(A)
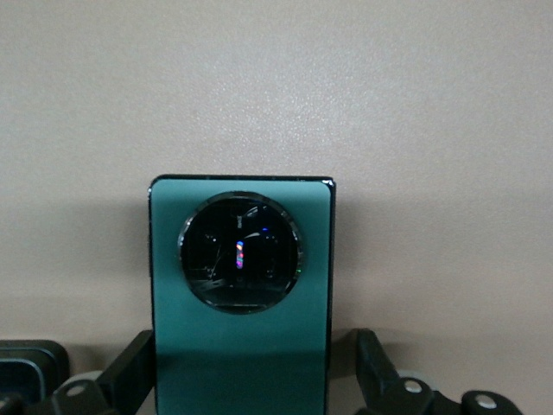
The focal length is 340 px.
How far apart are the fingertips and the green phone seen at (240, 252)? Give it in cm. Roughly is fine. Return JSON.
{"estimate_cm": 6}
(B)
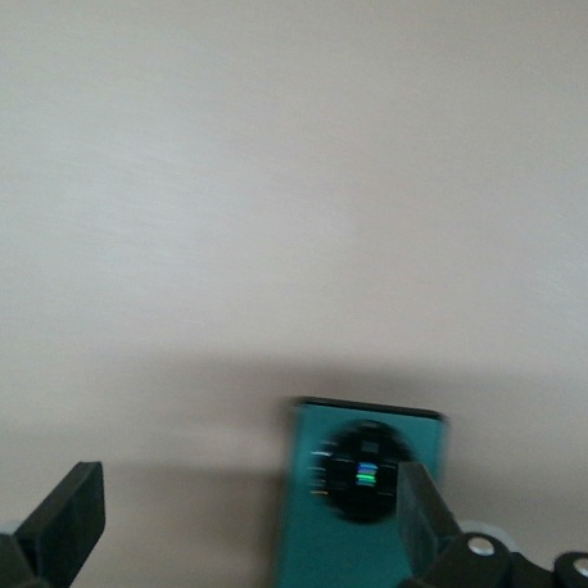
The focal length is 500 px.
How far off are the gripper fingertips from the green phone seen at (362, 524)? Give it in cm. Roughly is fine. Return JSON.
{"estimate_cm": 6}
